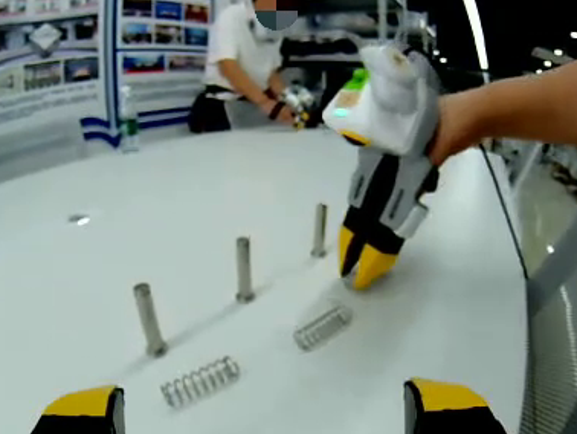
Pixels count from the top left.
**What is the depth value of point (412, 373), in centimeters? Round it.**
20 cm

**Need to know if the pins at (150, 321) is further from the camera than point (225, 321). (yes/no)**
No

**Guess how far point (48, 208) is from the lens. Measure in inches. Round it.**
19 in

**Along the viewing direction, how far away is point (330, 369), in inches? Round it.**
8 in

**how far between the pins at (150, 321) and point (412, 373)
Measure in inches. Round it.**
7 in

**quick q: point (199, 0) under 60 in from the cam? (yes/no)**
No

